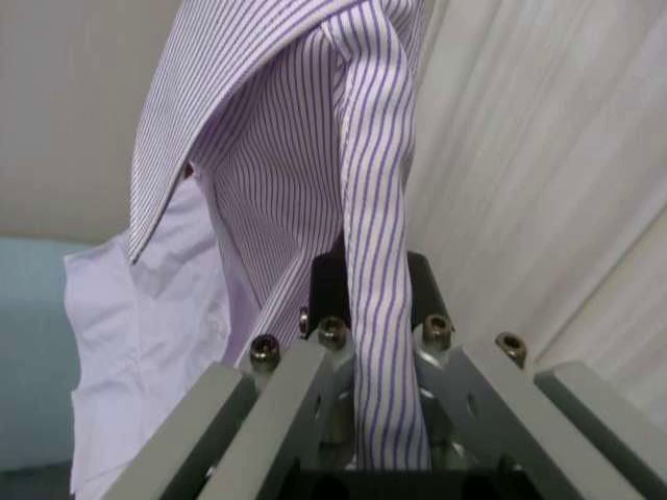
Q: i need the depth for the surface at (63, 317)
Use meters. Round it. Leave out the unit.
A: 0.59
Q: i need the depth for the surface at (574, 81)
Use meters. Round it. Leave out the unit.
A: 0.37
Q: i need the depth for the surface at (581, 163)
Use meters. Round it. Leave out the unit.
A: 0.38
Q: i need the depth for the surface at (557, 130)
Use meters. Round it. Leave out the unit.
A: 0.39
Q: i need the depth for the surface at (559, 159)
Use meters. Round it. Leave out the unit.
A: 0.40
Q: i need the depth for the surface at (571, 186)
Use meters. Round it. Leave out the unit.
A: 0.39
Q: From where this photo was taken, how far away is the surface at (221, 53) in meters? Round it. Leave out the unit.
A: 0.12
